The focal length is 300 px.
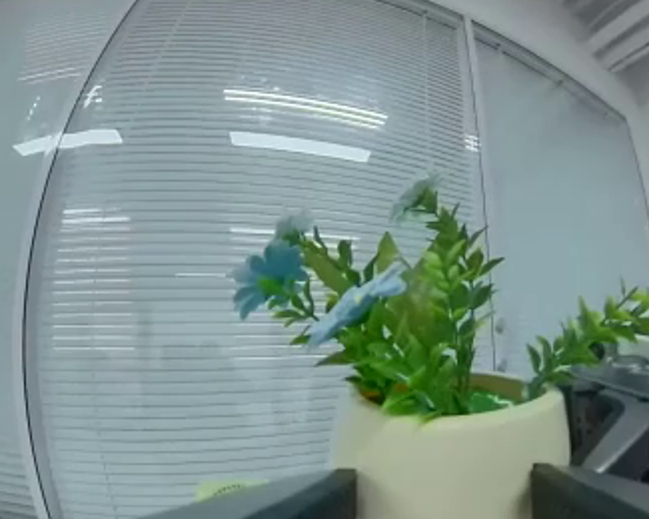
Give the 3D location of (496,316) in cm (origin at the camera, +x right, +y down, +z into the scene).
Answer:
(40.5, 12.7, 63.0)

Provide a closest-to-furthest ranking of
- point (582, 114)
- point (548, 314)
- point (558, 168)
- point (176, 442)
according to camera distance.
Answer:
point (176, 442)
point (548, 314)
point (558, 168)
point (582, 114)

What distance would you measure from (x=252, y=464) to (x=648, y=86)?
2.272 metres

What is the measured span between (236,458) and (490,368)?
593mm

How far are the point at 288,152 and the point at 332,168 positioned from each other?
0.104 m

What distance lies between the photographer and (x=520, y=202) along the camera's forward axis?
0.735 m

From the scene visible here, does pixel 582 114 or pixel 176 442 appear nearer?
pixel 176 442

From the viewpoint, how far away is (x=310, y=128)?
2.408 feet

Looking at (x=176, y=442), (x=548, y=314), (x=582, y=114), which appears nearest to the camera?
(x=176, y=442)

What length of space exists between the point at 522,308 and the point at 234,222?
705 millimetres

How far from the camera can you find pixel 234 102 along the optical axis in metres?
0.735

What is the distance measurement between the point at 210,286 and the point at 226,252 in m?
0.074

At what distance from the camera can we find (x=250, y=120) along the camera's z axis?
727mm

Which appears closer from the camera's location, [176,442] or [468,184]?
[176,442]

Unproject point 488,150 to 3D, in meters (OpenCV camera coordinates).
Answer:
(0.434, -0.332, 0.768)

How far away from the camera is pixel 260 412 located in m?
0.569

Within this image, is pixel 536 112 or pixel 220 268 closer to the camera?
pixel 220 268

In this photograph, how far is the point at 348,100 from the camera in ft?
2.513

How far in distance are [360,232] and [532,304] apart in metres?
0.483

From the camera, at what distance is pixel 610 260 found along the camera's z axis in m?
0.730

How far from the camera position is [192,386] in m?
0.579

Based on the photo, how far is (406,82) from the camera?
805 millimetres

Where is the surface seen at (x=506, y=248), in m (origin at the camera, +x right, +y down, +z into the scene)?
(0.458, -0.047, 0.687)
